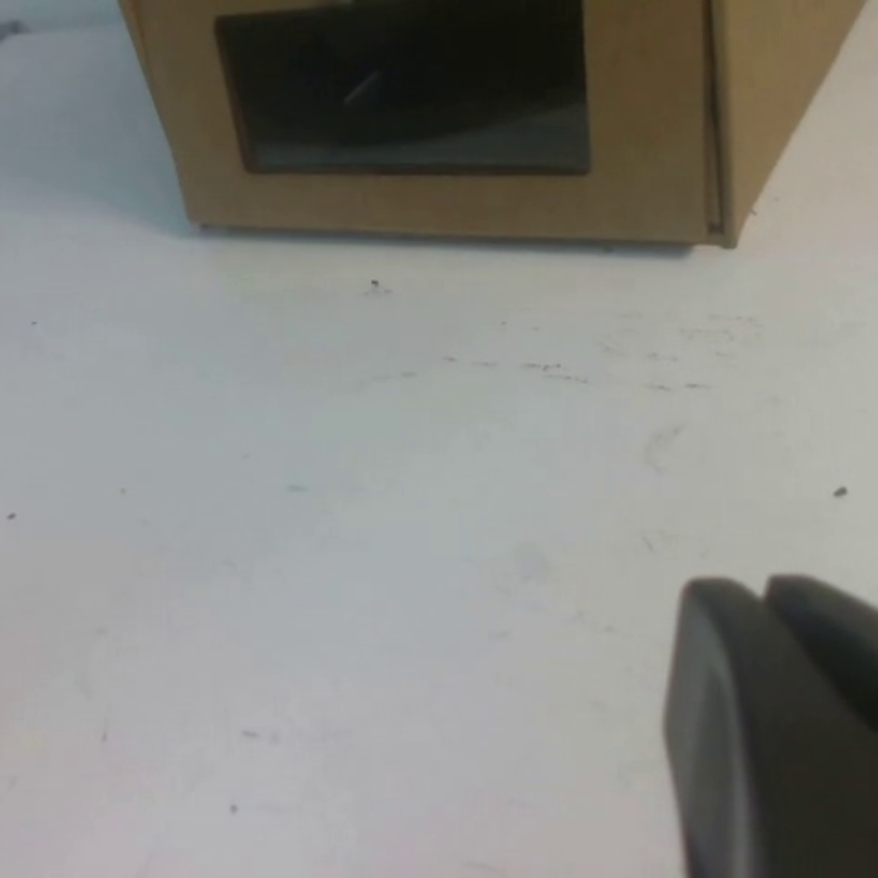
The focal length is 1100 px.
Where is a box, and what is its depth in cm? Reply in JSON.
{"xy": [588, 119], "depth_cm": 42.3}
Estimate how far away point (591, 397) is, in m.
0.387
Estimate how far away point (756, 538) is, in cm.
31.8
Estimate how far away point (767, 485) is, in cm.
33.2
